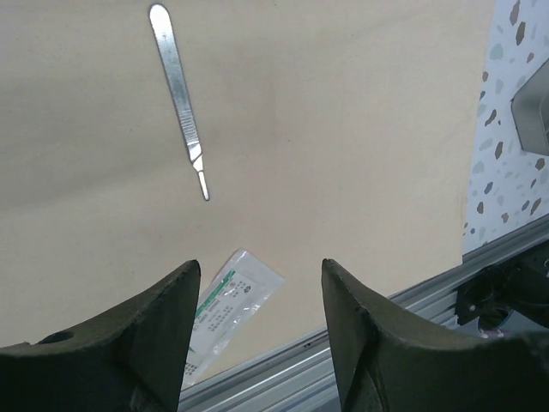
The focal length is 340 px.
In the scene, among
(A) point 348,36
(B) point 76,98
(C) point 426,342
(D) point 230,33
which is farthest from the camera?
(A) point 348,36

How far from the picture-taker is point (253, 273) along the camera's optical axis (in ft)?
0.933

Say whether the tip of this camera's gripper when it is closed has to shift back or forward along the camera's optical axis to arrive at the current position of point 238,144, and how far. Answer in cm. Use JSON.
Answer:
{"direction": "forward", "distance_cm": 9.2}

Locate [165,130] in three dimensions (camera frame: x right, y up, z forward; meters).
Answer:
(-0.074, 0.050, 0.215)

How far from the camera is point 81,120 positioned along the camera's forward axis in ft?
0.633

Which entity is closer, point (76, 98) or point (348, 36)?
point (76, 98)

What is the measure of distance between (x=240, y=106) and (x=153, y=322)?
17.3 centimetres

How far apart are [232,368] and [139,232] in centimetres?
17.3

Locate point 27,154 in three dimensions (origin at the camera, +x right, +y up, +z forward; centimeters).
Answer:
(-14.4, 3.1, 18.8)

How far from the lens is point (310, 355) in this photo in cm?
36.6

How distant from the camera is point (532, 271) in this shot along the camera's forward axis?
468 mm

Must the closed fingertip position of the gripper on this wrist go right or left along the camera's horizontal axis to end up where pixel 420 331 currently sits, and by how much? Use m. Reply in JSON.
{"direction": "right", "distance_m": 0.039}

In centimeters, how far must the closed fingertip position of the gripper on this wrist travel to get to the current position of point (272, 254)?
14.1

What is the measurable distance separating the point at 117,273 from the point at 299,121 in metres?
0.173

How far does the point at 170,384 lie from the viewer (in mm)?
103

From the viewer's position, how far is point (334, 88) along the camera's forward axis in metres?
0.255

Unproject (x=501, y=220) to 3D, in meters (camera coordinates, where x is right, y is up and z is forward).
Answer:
(0.293, -0.015, 0.438)

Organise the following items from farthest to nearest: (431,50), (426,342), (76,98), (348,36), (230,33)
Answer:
(431,50) > (348,36) > (230,33) > (76,98) > (426,342)

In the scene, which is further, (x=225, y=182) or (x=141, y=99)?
(x=225, y=182)

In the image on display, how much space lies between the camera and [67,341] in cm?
6.7

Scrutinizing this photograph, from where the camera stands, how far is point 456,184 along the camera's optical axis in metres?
0.358

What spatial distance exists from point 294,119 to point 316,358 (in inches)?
10.42

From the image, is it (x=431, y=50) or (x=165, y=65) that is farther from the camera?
(x=431, y=50)

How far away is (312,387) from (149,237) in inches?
10.79

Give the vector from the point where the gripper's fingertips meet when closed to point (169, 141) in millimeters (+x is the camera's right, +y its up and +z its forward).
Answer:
(-64, 69, 70)

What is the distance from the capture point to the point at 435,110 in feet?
1.004

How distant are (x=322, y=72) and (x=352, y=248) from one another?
0.545ft
